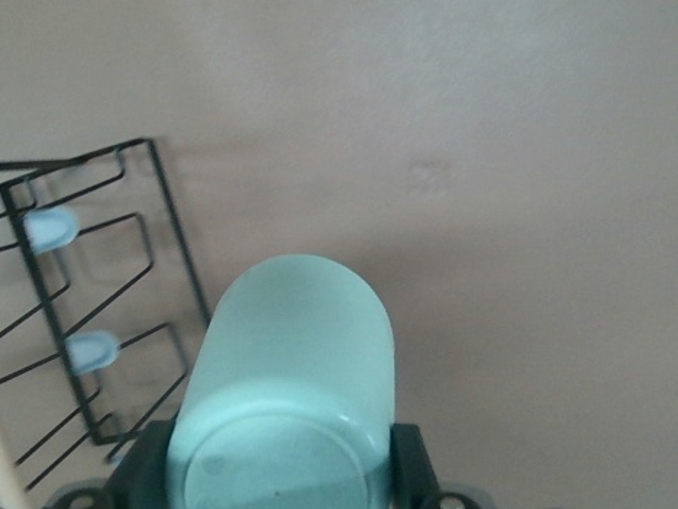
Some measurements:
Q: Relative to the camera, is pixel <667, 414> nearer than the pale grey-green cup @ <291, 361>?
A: No.
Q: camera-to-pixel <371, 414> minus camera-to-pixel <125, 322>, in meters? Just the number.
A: -0.313
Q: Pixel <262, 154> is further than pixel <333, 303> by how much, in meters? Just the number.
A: 0.239
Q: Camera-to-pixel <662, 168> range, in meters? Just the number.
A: 0.385
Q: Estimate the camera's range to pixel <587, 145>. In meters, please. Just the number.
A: 0.387
